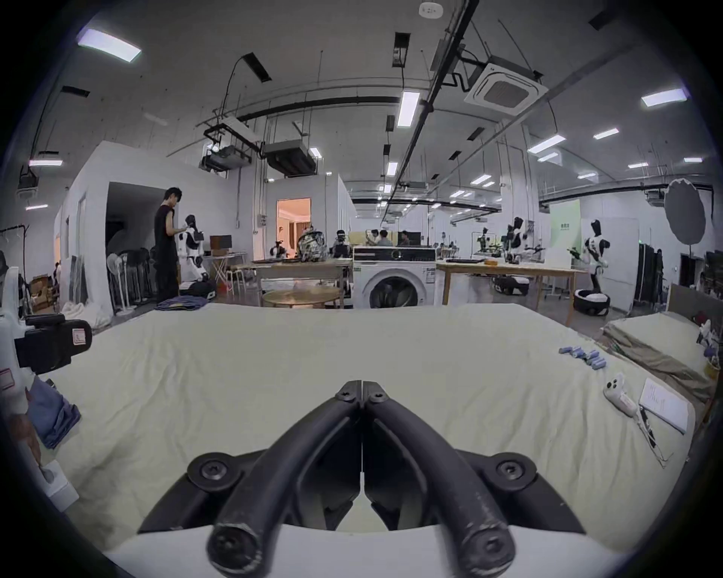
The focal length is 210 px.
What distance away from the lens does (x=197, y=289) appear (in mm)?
2926

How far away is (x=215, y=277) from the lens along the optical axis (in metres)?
3.922

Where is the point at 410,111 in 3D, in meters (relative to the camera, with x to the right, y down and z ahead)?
(0.895, -3.229, 2.962)

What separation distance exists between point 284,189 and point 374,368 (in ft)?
22.444

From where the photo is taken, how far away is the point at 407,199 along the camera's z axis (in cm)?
791.3

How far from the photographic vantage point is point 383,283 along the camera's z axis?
4.946 ft

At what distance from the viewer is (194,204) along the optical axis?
3.923 meters

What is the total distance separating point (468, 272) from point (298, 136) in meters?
8.211

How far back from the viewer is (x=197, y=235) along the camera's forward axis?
295.9 cm

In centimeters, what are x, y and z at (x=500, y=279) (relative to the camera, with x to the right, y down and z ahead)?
(277.2, -20.1, 369.4)

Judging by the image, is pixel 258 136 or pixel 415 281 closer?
pixel 415 281

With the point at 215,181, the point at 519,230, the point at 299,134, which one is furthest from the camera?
the point at 299,134

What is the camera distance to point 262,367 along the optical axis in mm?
478

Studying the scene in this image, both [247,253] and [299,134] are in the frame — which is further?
[299,134]

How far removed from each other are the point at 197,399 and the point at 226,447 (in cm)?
15.6

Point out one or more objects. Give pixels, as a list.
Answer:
- white controller (620,396)
- paper (666,405)

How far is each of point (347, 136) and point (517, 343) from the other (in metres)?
8.699

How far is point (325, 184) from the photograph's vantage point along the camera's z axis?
19.516 feet
